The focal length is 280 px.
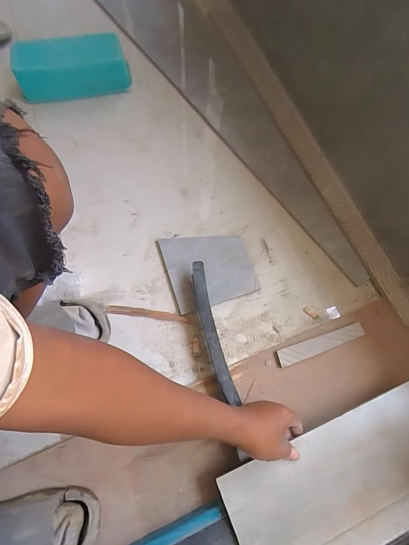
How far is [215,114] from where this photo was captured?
678 mm

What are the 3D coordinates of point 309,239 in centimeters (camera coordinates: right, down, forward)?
(21.2, -6.6, 56.6)

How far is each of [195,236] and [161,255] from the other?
0.08 metres

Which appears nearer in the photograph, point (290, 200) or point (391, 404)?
point (391, 404)

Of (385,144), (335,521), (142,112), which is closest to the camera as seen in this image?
(335,521)

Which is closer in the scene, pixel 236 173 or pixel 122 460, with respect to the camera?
pixel 122 460

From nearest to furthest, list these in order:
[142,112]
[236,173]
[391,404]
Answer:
[391,404] → [236,173] → [142,112]

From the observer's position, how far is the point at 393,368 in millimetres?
488

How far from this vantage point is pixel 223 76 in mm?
684

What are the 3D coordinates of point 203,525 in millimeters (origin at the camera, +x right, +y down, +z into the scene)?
(-2, 344, 382)

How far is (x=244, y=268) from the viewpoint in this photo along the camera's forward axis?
0.54m

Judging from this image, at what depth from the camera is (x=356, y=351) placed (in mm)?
491

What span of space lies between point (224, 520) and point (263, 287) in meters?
0.36

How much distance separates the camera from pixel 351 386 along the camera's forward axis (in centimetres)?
47.5

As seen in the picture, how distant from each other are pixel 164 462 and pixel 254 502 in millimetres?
139

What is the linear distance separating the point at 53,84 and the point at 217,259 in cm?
58.4

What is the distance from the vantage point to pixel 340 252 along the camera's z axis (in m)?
0.56

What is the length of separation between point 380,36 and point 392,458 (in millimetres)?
643

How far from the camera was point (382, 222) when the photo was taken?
0.55m

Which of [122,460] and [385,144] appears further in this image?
[385,144]

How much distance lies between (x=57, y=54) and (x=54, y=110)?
0.11m

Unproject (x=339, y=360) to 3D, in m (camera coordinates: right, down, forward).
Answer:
(0.232, 0.151, 0.484)

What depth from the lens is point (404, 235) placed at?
20.50 inches
